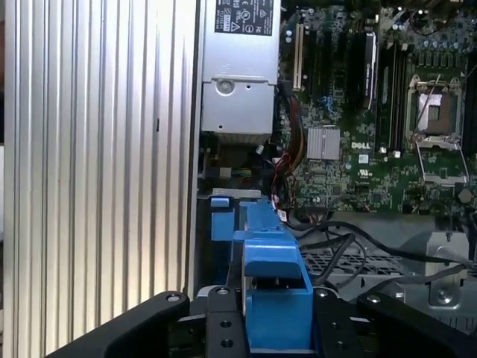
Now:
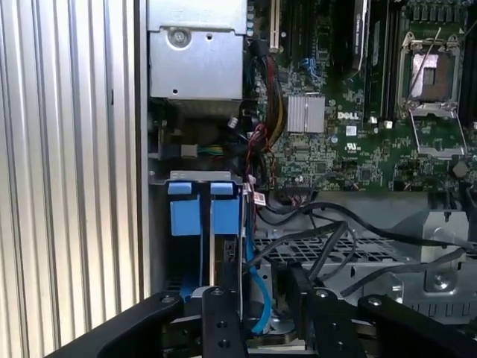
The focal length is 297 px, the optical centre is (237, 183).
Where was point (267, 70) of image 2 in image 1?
[291, 108]
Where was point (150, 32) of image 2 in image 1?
[204, 82]
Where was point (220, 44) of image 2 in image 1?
[256, 92]
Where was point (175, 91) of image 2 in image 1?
[220, 126]
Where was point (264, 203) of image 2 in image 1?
[285, 220]
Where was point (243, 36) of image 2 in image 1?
[274, 85]
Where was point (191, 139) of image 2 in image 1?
[222, 162]
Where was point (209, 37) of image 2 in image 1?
[248, 86]
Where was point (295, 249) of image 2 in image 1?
[312, 261]
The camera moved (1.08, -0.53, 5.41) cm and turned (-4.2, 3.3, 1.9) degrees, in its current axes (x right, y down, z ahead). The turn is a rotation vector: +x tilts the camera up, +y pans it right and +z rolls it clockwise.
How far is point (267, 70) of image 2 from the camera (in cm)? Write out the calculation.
Same point in image 1: (291, 108)
Lens distortion: small
Corrected for the turn = (291, 108) rotated by (4.2, -3.3, -1.9) degrees = (272, 84)
Disparity in y = 84 - 70 = 14 px
Pixels from centre = 84 - 183 = -99 px
Depth = (focal length * move down - pixels from centre * move ahead) / disparity = (297 * (-0.53) - (-99) * 5.41) / 14 = (-157.41 - (-535.59)) / 14 = 378.18 / 14 = 27.0 cm
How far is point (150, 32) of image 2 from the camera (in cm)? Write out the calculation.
Same point in image 1: (204, 82)
Lens distortion: small
Corrected for the turn = (204, 82) rotated by (4.2, -3.3, -1.9) degrees = (182, 58)
Disparity in x = 182 - 150 = 32 px
Pixels from centre = 182 - 237 = -55 px
Depth = (focal length * move right - pixels from centre * move ahead) / disparity = (297 * 1.08 - (-55) * 5.41) / 32 = (320.76 - (-297.55)) / 32 = 618.31 / 32 = 19.3 cm
